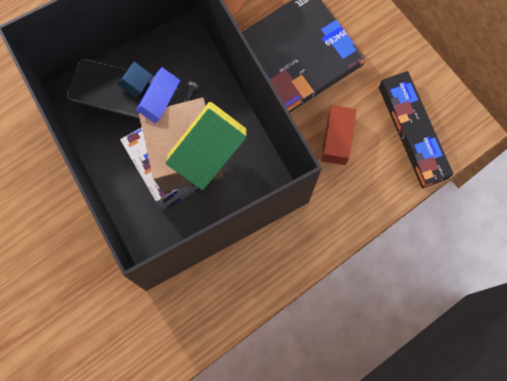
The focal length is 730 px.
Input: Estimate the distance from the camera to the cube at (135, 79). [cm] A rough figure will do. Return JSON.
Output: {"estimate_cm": 112}
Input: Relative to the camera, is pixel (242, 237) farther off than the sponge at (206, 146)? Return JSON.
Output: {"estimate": true}
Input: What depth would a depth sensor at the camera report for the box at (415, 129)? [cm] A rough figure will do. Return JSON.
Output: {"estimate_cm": 119}
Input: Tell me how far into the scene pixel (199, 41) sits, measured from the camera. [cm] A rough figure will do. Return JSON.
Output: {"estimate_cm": 126}
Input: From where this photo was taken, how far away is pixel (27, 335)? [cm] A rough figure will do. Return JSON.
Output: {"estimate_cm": 115}
